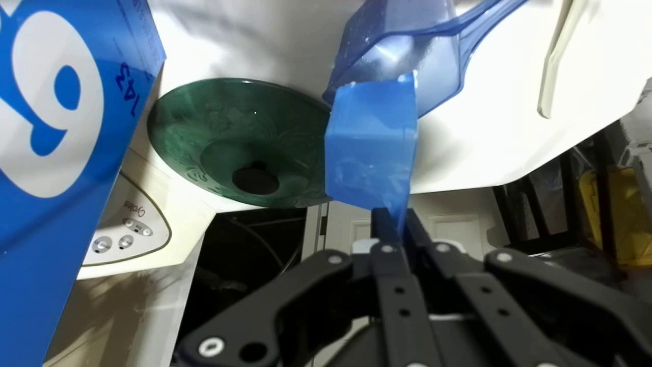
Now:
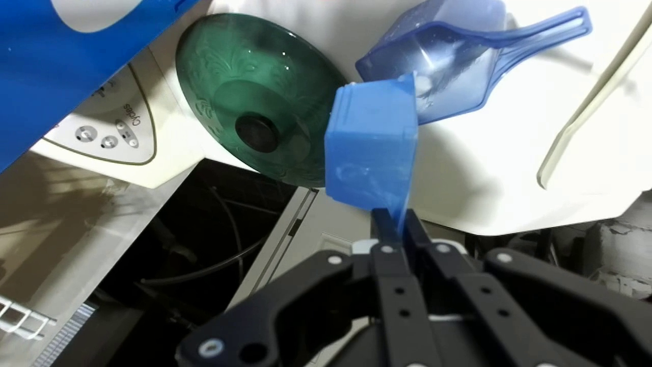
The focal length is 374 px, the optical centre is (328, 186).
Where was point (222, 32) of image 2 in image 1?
[183, 105]
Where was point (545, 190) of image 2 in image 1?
[548, 120]
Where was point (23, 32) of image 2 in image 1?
[10, 231]
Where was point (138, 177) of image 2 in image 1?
[165, 259]
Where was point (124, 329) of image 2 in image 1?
out of view
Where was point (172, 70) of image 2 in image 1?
[152, 152]
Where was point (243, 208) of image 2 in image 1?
[269, 226]
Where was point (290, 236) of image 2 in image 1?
[323, 235]
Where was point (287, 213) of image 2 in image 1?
[311, 214]
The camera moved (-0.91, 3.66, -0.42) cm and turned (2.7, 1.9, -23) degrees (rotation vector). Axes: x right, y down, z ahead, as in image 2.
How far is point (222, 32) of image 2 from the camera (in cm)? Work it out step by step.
Same point in image 1: (183, 105)
Lens distortion: small
With the camera's turn undone = (183, 105) rotated by (-2.7, -1.9, 23) degrees = (211, 70)
Disparity in y = 70 - 32 = 38 px
Pixels from centre = 70 - 186 = -116 px
Depth = (focal length * move down - pixels from centre * move ahead) / disparity = (374 * 3.66 - (-116) * (-0.42)) / 38 = (1368.84 - 48.72) / 38 = 1320.12 / 38 = 34.7 cm
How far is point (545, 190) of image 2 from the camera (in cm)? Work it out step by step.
Same point in image 1: (548, 120)
Lens distortion: small
With the camera's turn undone = (548, 120) rotated by (-2.7, -1.9, 23) degrees = (536, 225)
Disparity in y = 225 - 190 = 35 px
Pixels from centre = 225 - 186 = 39 px
Depth = (focal length * move down - pixels from centre * move ahead) / disparity = (374 * 3.66 - 39 * (-0.42)) / 35 = (1368.84 - (-16.38)) / 35 = 1385.22 / 35 = 39.6 cm
